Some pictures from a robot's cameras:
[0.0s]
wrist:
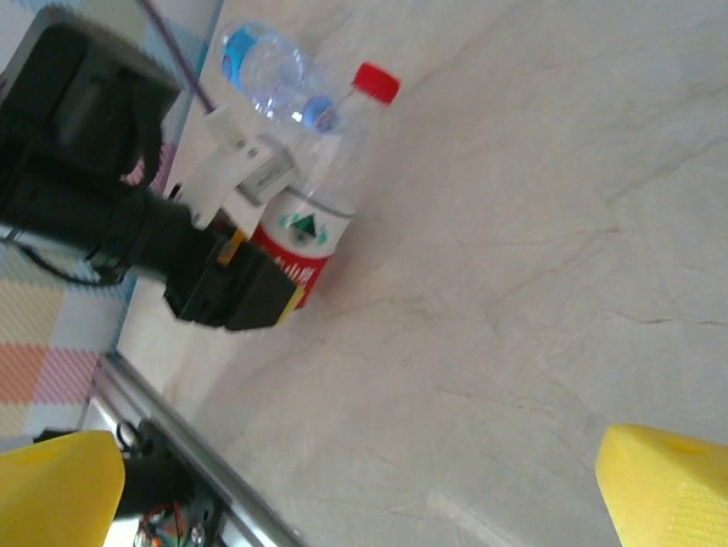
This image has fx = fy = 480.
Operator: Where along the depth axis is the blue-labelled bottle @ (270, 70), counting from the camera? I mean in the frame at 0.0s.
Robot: 46.0 cm.
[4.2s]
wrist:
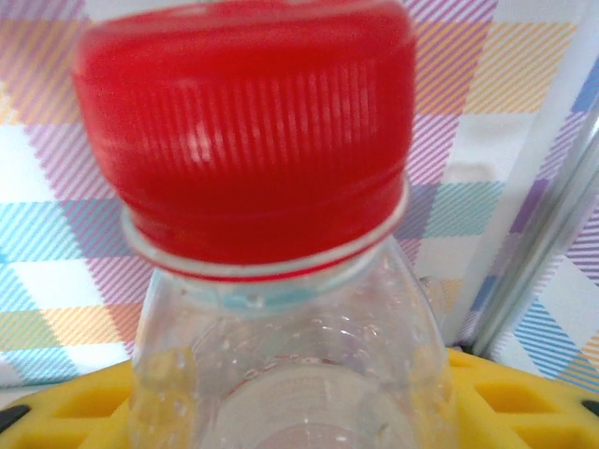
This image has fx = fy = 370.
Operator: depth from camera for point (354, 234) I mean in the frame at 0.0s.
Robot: 40.8 cm.
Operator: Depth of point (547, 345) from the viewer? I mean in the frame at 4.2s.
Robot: 53.0 cm.
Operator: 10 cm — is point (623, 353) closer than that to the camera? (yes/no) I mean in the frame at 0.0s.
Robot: No.
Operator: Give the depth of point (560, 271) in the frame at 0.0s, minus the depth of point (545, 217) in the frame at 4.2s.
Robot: -19.8 cm.
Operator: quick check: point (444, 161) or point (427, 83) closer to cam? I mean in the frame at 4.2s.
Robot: Point (427, 83).
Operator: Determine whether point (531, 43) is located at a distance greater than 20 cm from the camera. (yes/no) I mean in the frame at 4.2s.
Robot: Yes.
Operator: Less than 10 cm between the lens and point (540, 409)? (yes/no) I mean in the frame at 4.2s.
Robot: Yes.
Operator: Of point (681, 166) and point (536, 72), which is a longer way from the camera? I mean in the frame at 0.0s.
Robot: Point (536, 72).
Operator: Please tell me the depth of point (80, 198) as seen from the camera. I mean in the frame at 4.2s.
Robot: 39.9 cm.
